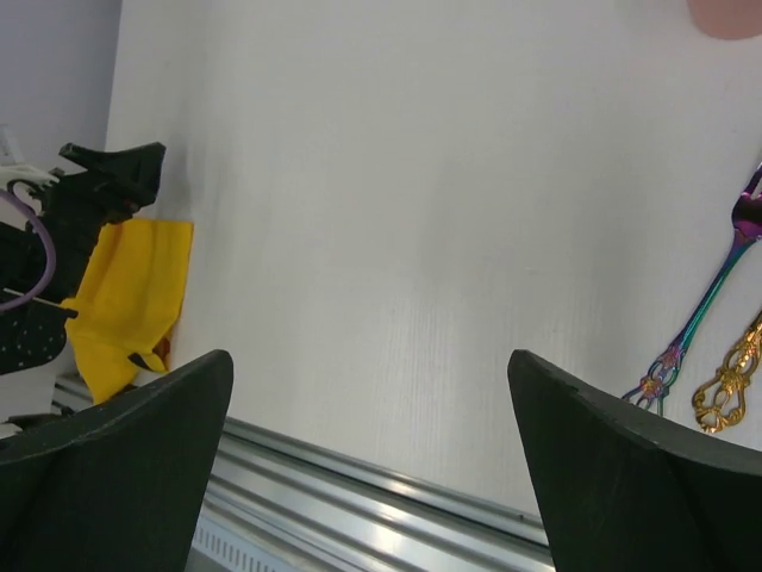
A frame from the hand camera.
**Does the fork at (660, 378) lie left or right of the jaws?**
right

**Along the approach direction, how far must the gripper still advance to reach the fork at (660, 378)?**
~2.4 in

